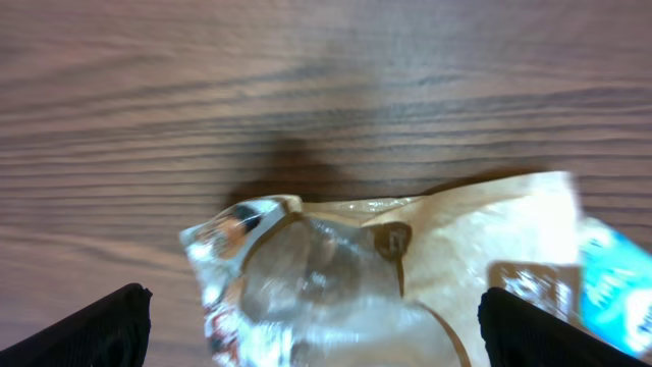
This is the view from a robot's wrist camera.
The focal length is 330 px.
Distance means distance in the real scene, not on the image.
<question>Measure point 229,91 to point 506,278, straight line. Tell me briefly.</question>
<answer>Around 7.0 inches.</answer>
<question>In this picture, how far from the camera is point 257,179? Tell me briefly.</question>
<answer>Its depth is about 7.9 inches.</answer>
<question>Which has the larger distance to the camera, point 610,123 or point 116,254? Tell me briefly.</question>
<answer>The more distant is point 116,254.</answer>
